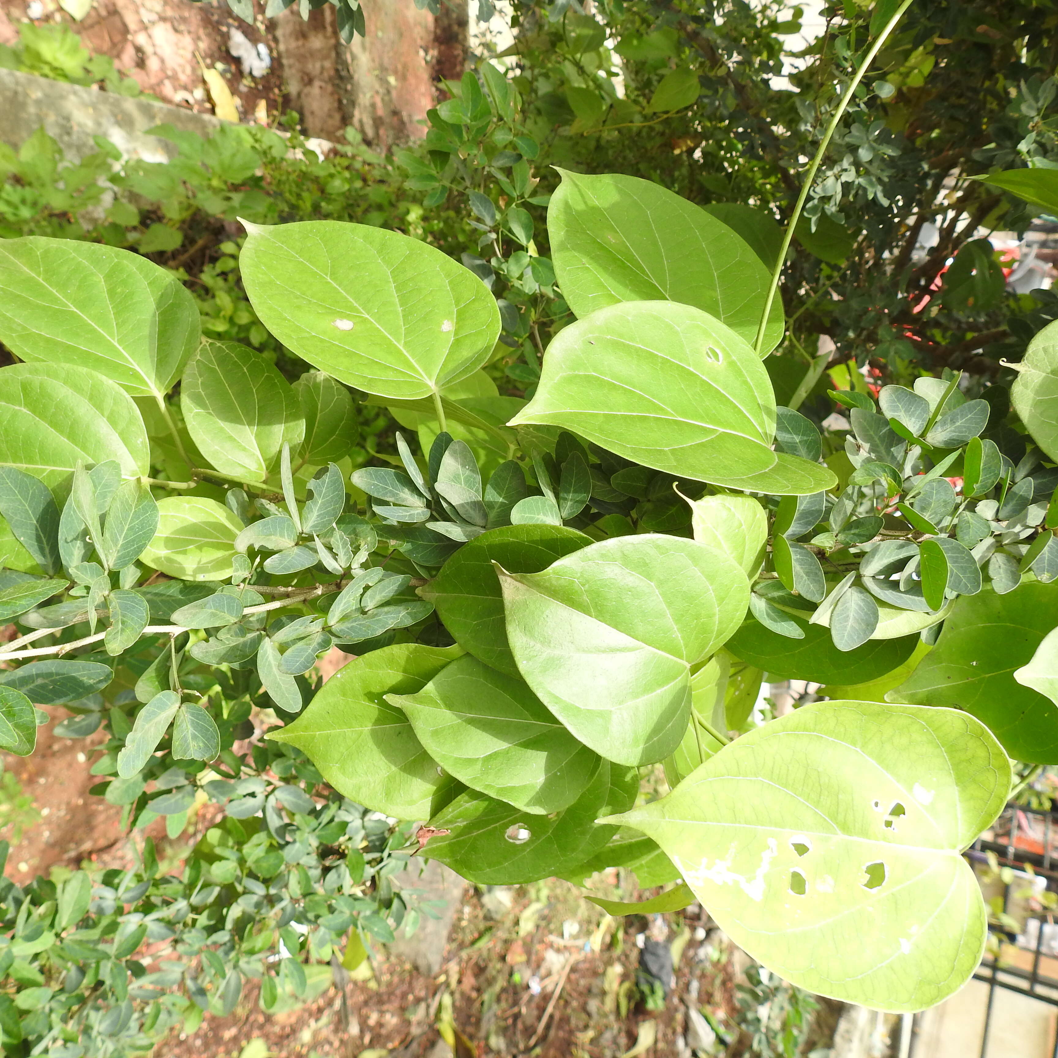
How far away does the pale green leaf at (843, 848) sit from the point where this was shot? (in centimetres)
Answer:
26.4 centimetres
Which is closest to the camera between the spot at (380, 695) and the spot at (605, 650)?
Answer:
The spot at (605, 650)
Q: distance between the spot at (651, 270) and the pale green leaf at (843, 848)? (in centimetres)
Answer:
20.0 centimetres
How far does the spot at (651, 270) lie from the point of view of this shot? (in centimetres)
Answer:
31.1 centimetres
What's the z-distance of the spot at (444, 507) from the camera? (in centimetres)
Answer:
29.1 centimetres
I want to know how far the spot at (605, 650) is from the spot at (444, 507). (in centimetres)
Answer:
7.2 centimetres
